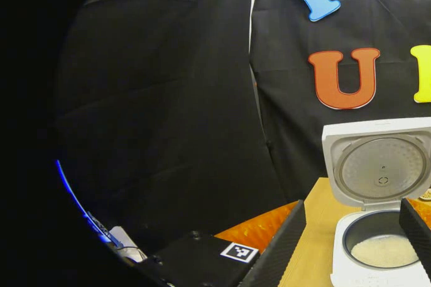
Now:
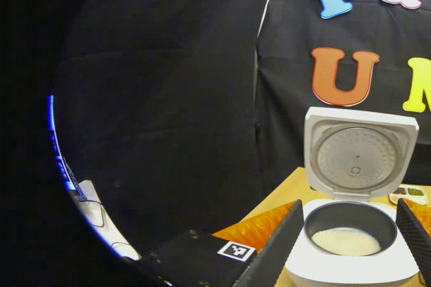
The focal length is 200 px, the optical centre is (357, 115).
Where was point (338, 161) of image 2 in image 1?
[364, 175]
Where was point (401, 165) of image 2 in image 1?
[429, 166]
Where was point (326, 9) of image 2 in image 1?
[314, 11]
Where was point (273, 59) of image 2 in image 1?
[271, 73]
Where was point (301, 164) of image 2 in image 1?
[323, 178]
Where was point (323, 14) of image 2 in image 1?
[312, 17]
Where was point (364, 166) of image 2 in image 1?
[391, 175]
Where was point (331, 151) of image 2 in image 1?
[355, 167]
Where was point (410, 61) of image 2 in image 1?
[412, 50]
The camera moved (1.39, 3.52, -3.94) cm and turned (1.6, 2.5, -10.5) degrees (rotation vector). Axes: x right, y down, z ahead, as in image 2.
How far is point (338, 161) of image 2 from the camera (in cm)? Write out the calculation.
Match in image 1: (364, 175)
Lens distortion: too large to triangulate
Estimated depth ≈ 44.6 cm
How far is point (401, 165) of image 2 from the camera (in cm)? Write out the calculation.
Match in image 1: (429, 166)
Lens distortion: too large to triangulate
Estimated depth ≈ 44.8 cm
